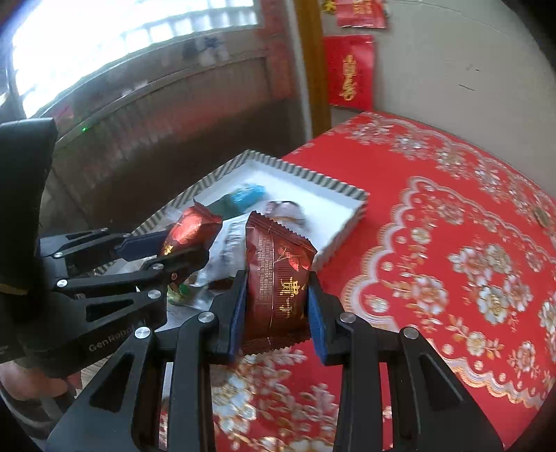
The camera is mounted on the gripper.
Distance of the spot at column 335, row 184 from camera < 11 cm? No
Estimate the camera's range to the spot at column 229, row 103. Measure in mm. 477 mm
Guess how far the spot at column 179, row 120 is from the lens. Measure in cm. 41.1 cm
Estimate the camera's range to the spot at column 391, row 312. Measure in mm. 176 mm
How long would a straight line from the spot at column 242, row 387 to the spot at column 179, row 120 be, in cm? 50.4 cm
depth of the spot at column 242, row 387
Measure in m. 0.151 m
